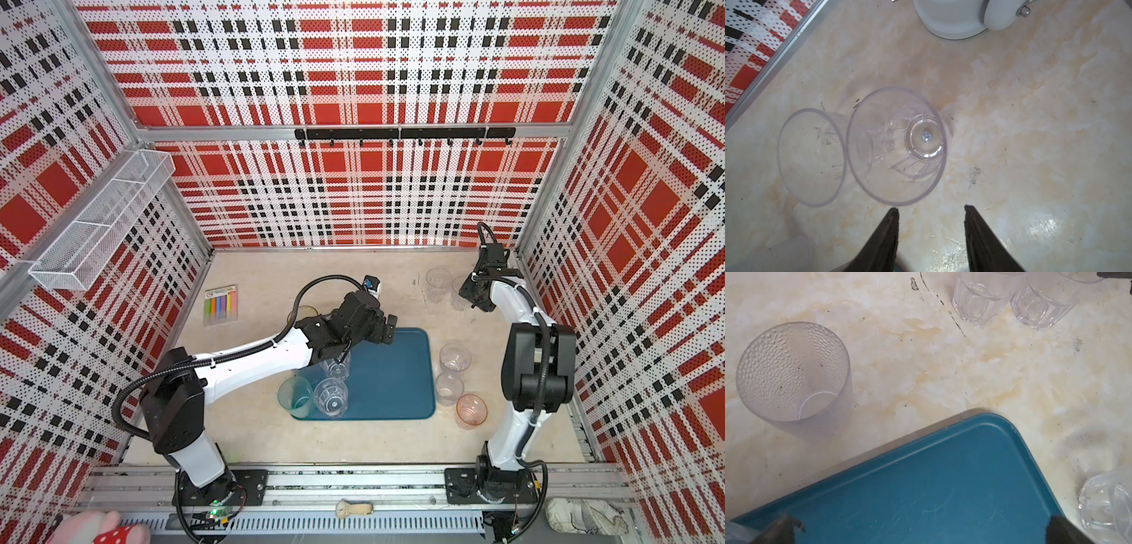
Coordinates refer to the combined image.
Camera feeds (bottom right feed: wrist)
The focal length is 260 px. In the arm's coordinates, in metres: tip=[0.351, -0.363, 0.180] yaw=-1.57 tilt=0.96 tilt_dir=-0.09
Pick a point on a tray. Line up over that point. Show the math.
Tray: pixel (946, 474)
Where the gripper would land: (897, 532)
Offset right in the picture ≈ 0.048 m
Offset up in the picture ≈ 0.047 m
Picture right, in the arm's axes = (cos(yaw), sin(yaw)) = (cos(-1.57), sin(-1.57)) = (0.001, -1.000)
Picture up, in the arm's axes = (-sin(yaw), cos(yaw)) = (1.000, 0.001)
Move = offset right · picture right + offset up · picture up = 0.048 · (0.001, -1.000) + 0.047 · (1.000, 0.001) = (0.047, -0.048) m
New position = tip + move = (0.351, -0.363) + (0.047, -0.048) = (0.398, -0.411) m
Distance to move = √(0.047² + (-0.048)²) = 0.067 m
Lined up before moving (within 0.02 m)? 0.067 ≥ 0.02, so no
